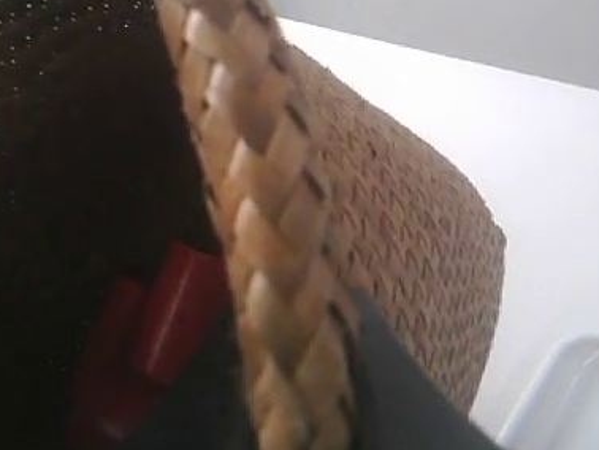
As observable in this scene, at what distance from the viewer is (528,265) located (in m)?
0.52

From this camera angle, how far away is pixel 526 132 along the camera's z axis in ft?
2.09

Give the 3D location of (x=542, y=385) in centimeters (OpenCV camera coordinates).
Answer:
(13.5, 8.9, 45.1)

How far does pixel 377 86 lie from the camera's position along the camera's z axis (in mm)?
700

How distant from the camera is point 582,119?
64.7 cm

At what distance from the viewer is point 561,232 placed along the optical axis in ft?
1.79

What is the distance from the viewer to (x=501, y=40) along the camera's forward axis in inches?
34.45

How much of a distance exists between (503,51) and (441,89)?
232mm

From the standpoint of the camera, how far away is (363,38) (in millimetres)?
768

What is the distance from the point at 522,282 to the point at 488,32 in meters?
0.45

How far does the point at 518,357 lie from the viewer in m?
0.47

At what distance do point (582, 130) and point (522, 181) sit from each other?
89mm

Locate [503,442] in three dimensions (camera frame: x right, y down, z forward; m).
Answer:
(0.106, 0.113, 0.426)

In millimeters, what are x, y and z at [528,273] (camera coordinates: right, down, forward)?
(149, 31, 517)

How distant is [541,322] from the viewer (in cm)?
48.6

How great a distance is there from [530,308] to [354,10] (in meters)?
0.60
